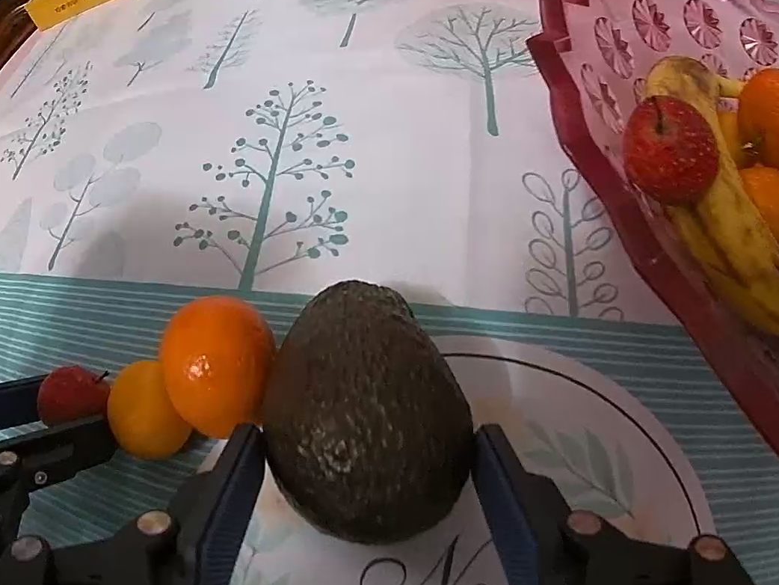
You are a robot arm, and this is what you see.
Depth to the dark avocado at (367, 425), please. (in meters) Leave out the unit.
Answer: 0.099
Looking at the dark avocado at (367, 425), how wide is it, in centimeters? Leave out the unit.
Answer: 5.2
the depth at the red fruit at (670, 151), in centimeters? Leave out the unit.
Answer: 10.5
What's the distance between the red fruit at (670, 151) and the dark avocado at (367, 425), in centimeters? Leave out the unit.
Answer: 11.4
